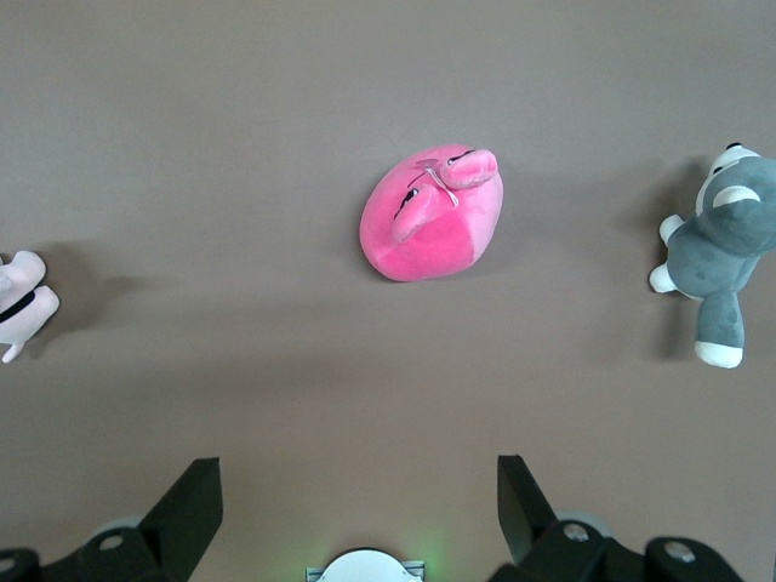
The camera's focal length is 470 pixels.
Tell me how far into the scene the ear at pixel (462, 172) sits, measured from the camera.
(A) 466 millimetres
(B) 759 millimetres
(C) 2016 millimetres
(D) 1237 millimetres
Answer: A
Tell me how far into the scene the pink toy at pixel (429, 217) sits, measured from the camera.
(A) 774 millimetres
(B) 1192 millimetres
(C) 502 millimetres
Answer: C
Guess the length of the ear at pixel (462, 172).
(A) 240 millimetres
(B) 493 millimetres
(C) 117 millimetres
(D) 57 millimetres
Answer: D
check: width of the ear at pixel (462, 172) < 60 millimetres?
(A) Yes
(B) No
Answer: A
